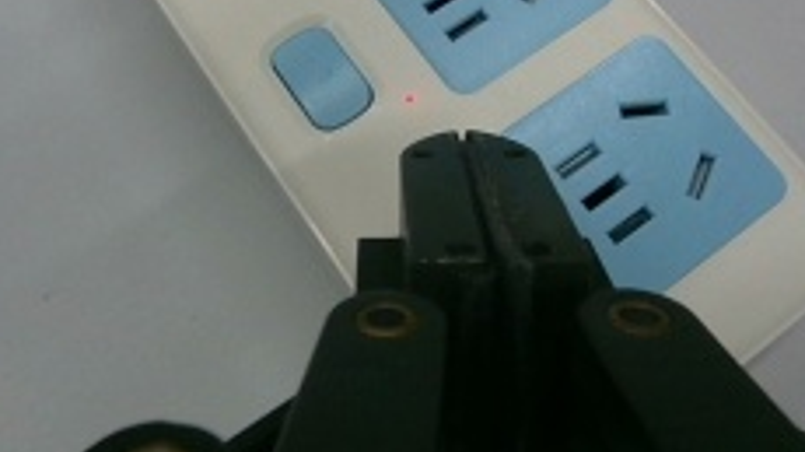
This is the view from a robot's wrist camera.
### Can you estimate how long the small blue switch at (323, 78) is? Tell me briefly.
Maybe 18 millimeters.

### What's the grasp width for the small blue switch at (323, 78)? Tell me briefly.
Something like 11 millimeters.

